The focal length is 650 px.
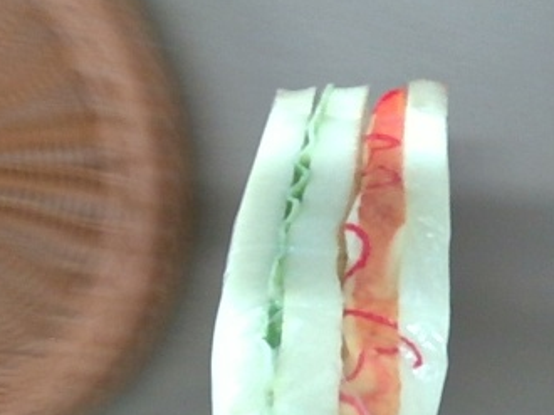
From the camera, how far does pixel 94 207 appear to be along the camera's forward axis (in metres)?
0.326

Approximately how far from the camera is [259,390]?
11.4 centimetres

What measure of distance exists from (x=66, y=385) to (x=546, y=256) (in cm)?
23.5

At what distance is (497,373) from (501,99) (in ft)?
0.441

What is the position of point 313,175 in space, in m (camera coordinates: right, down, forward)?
(0.008, -0.006, 0.137)

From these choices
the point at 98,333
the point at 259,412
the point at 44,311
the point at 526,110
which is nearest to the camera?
the point at 259,412

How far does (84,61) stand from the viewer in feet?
1.013

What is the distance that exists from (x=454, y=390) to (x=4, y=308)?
0.231 metres

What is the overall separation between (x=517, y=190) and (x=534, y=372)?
92 millimetres

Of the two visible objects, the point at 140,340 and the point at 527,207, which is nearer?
the point at 527,207

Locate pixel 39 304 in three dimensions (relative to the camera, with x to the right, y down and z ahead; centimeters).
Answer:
(-11.7, 5.0, 34.1)

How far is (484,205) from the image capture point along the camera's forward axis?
0.300m

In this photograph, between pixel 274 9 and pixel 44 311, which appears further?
pixel 44 311

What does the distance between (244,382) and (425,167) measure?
0.057m

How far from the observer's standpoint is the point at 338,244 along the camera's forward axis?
12.6 cm

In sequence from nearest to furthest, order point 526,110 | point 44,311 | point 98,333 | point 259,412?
point 259,412 → point 526,110 → point 98,333 → point 44,311

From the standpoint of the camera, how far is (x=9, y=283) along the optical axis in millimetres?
344

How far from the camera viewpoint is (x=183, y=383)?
0.347 metres

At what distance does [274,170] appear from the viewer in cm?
14.1

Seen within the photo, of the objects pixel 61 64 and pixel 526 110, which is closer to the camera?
pixel 526 110

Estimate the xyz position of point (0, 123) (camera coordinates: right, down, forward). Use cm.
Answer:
(-12.9, -3.8, 33.5)

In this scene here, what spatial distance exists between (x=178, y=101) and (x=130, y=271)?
83 millimetres

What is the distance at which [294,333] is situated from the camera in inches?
4.60
